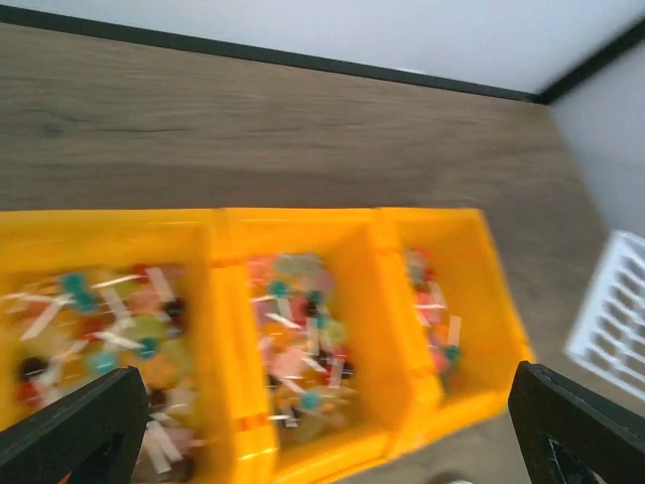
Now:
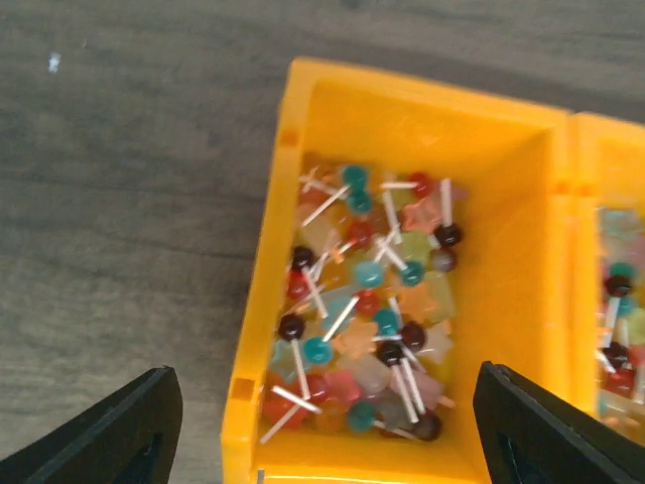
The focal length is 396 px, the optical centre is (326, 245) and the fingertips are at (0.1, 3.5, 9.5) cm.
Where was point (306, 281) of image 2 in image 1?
[39, 388]
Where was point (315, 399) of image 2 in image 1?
out of view
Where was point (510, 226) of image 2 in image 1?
[203, 294]
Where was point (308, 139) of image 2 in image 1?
[12, 264]
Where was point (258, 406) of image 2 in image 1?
out of view
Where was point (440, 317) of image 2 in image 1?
[180, 375]
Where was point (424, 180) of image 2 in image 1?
[143, 270]
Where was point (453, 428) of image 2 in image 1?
[206, 462]
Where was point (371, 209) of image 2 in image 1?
[98, 305]
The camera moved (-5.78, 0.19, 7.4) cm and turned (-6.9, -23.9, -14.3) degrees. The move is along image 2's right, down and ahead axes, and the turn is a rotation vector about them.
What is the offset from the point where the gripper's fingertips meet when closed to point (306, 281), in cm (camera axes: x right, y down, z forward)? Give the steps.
In image 1: (39, 388)
Lens distortion: small
With the camera's turn undone = (39, 388) rotated by (6.9, 23.9, 14.3) degrees = (230, 274)
Parallax in x = 230 − 306 = -76 px
Pixels from centre = 230 − 326 = -96 px
Depth = (focal length × move right − pixels from centre × move ahead) ÷ parallax = (396 × (-5.78) − (-96) × 7.4) ÷ (-76) = (-2288.88 − (-710.4)) ÷ (-76) = -1578.48 ÷ (-76) = 20.8 cm
Right of the camera = (x − centre x) × depth ÷ focal length = (306 − 326) × 20.8 ÷ 396 = -1.1 cm
Down from the camera = (y − centre y) × depth ÷ focal length = (281 − 245) × 20.8 ÷ 396 = 1.9 cm
Offset = (right, down, depth) − fingertips = (-1.1, 1.9, 20.8) − (0.1, 3.5, 9.5) = (-1.2, -1.6, 11.3) cm
Is that point where the fingertips would close? no
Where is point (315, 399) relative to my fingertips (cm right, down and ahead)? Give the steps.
In image 1: out of view, so can't triangulate
Depth ≈ 19.1 cm
Right of the camera = (x − centre x) × depth ÷ focal length = (315 − 326) × 19.1 ÷ 396 = -0.5 cm
Down from the camera = (y − centre y) × depth ÷ focal length = (399 − 245) × 19.1 ÷ 396 = 7.4 cm
Offset = (right, down, depth) − fingertips = (-0.5, 7.4, 19.1) − (0.1, 3.5, 9.5) = (-0.6, 3.9, 9.6) cm
Is that point where the fingertips would close? no
